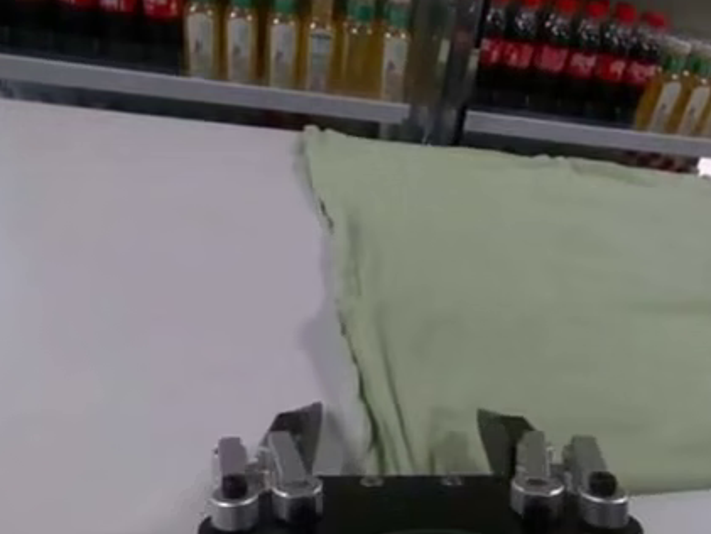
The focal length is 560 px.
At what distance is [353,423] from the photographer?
0.24 metres

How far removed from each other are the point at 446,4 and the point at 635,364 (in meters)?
0.85

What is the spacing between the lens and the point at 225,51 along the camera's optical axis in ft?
3.46

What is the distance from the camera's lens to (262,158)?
51.3cm

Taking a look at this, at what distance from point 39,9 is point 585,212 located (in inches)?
38.15

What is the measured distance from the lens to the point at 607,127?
1.21 m

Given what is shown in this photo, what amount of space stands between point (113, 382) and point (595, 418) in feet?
0.74

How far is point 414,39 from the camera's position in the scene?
1102 mm

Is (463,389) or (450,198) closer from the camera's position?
(463,389)

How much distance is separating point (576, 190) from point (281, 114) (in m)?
0.83

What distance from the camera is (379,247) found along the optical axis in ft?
1.28

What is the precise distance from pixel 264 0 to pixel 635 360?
3.179 feet

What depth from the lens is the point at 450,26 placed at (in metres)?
0.99

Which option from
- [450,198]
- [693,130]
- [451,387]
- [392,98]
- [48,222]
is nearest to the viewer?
[451,387]

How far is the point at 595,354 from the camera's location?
0.31 m

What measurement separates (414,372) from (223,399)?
94 mm

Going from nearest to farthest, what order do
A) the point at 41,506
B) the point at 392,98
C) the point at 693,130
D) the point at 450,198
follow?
the point at 41,506
the point at 450,198
the point at 392,98
the point at 693,130

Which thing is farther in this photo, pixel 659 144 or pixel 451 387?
pixel 659 144

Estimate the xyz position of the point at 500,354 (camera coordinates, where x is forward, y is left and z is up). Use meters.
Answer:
(0.302, -0.080, -0.048)

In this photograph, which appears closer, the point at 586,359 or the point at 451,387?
the point at 451,387

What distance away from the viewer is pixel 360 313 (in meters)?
0.31

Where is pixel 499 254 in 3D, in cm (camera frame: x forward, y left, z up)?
(40.8, -10.6, 0.9)

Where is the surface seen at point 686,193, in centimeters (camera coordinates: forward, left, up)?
(60.2, -36.2, 8.0)
